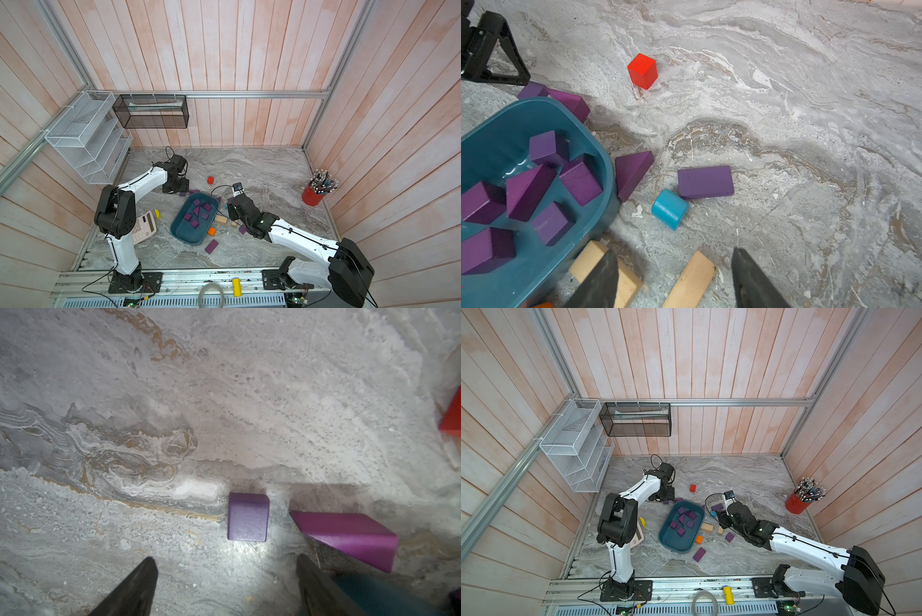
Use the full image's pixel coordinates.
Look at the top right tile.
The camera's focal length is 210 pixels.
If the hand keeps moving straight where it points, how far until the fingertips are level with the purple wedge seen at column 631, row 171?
12.7 centimeters
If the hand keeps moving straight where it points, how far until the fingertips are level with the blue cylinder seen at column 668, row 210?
9.5 centimeters
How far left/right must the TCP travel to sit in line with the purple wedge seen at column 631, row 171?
5.2 centimeters to the left
